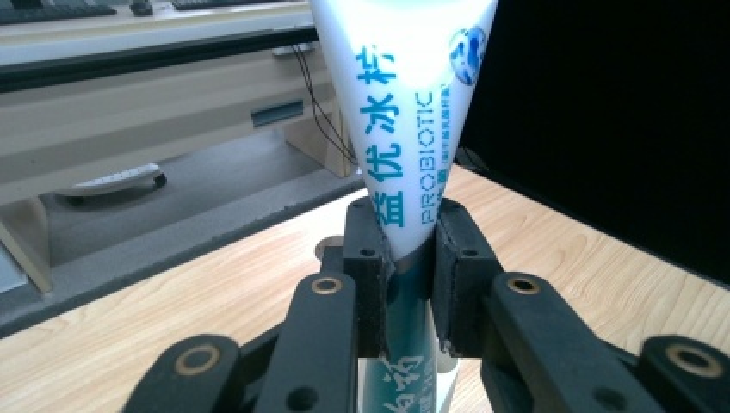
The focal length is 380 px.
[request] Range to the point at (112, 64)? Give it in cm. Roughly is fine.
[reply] about 84 centimetres
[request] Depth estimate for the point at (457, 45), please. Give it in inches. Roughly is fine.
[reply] about 3 inches
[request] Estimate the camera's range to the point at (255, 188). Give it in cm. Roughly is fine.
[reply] about 173 centimetres
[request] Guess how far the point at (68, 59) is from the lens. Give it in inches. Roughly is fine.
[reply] about 32 inches
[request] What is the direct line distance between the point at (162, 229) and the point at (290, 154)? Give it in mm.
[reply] about 768 millimetres
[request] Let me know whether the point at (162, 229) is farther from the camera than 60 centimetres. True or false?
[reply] true
